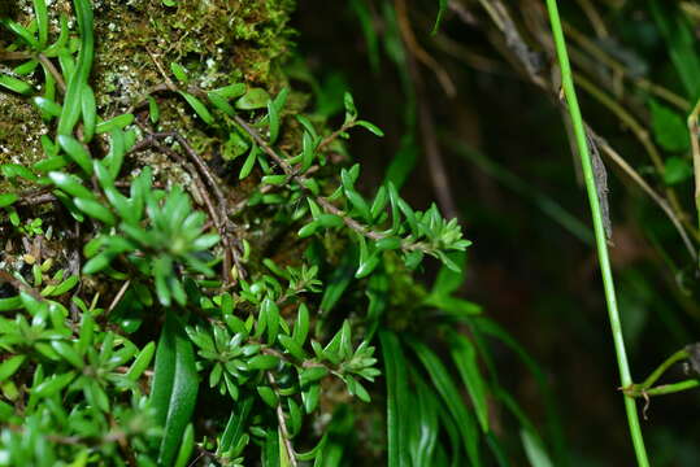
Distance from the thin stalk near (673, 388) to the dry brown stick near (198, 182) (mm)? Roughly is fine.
215 millimeters
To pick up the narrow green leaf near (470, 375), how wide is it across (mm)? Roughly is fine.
9 millimeters
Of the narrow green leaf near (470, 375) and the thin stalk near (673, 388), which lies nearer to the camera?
the thin stalk
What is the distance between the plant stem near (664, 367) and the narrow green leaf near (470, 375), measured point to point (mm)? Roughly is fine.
102 millimeters
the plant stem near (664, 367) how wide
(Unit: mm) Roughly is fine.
3 millimeters
